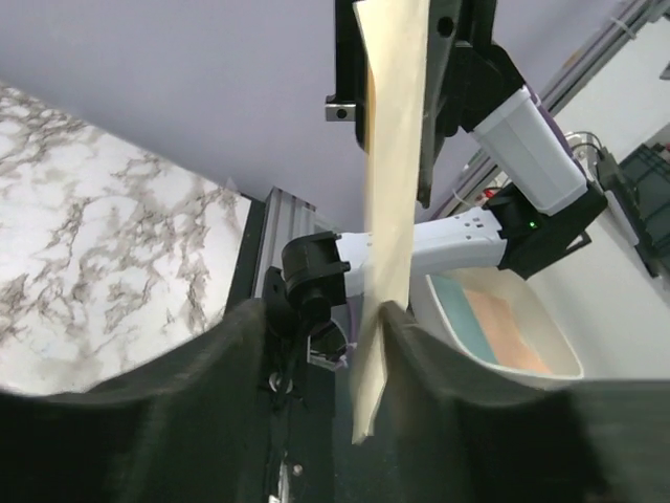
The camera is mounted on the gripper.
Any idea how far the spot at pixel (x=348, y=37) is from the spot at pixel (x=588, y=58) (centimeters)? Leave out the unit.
55.3
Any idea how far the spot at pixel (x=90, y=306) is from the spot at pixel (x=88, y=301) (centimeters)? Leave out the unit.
0.7
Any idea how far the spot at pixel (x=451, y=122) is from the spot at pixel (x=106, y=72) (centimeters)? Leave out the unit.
59.4
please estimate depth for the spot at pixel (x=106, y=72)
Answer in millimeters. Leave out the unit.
612
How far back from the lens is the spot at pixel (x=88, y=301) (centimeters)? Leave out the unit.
43.2
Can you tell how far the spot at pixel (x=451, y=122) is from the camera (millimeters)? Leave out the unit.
238
